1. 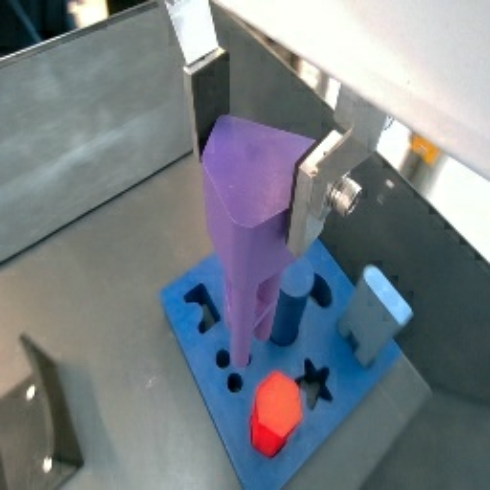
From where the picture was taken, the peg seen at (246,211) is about 0.126 meters away.
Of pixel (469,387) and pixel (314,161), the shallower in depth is pixel (314,161).
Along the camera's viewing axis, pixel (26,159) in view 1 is 0.480 meters out.
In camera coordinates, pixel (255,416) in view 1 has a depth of 0.272 meters.
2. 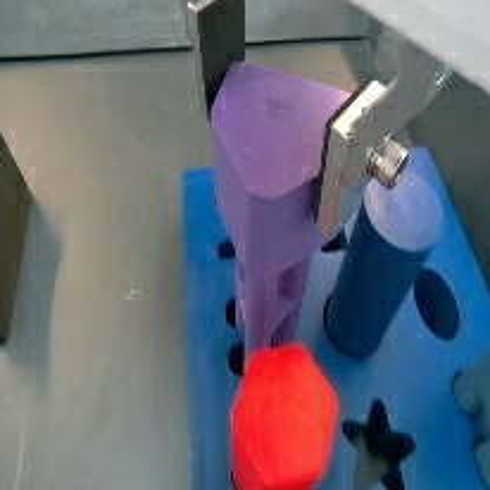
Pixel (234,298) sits 0.273 meters from the camera.
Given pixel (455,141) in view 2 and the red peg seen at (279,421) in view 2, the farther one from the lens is pixel (455,141) in view 2.
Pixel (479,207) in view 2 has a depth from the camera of 0.339 meters.
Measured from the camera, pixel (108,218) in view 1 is 0.521 meters away.
